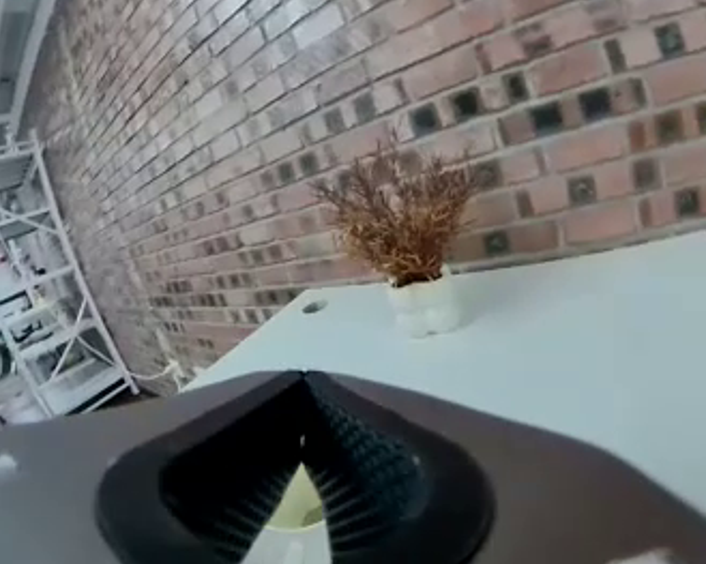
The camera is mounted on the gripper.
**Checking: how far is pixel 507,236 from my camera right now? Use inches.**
21.6

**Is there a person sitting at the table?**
No, nobody is sitting at the table.

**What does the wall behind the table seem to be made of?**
Brick

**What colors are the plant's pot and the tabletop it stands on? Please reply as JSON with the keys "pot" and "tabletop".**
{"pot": "white", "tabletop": "white"}

